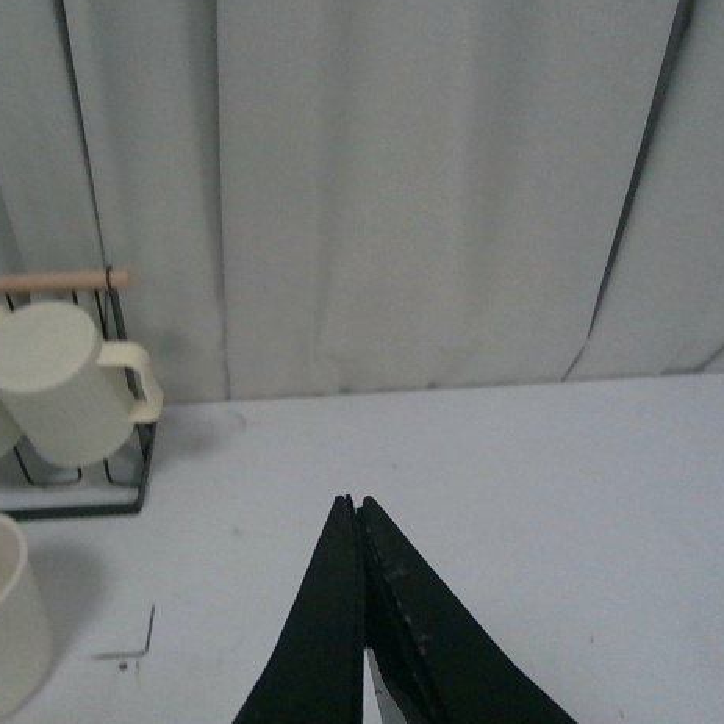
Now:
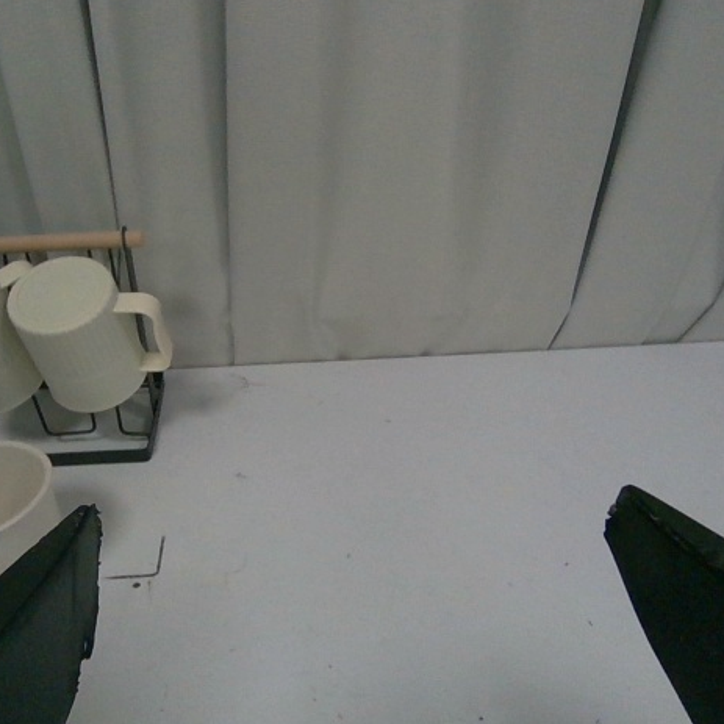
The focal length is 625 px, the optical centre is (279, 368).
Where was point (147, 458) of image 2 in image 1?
[137, 511]
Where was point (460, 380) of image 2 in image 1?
[471, 417]
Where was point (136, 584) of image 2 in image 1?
[123, 665]
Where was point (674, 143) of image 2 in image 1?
[704, 167]
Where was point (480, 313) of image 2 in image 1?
[492, 345]
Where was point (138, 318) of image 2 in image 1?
[124, 369]
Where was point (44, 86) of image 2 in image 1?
[19, 114]
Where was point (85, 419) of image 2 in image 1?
[70, 470]
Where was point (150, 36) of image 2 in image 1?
[134, 59]
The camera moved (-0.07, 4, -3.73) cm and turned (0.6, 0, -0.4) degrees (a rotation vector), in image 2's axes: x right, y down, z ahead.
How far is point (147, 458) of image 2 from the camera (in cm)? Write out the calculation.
Same point in image 1: (137, 511)
Lens distortion: small
Without the rotation = (137, 511) rotated by (-0.6, 0, 0.4) degrees = (136, 517)
Parallax in y = 517 − 458 = 59 px
Pixels from centre = 517 − 368 = 149 px
Depth = (focal length × move down − pixels from centre × move ahead) ÷ parallax = (625 × 4 − 149 × (-3.73)) ÷ 59 = (2500 − (-555.77)) ÷ 59 = 3055.77 ÷ 59 = 51.8 cm
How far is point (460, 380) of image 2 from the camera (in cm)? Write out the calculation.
Same point in image 1: (471, 417)
Lens distortion: small
Without the rotation = (471, 417) rotated by (-0.6, 0, 0.4) degrees = (471, 425)
Parallax in y = 425 − 380 = 45 px
Pixels from centre = 425 − 368 = 57 px
Depth = (focal length × move down − pixels from centre × move ahead) ÷ parallax = (625 × 4 − 57 × (-3.73)) ÷ 45 = (2500 − (-212.61)) ÷ 45 = 2712.61 ÷ 45 = 60.3 cm
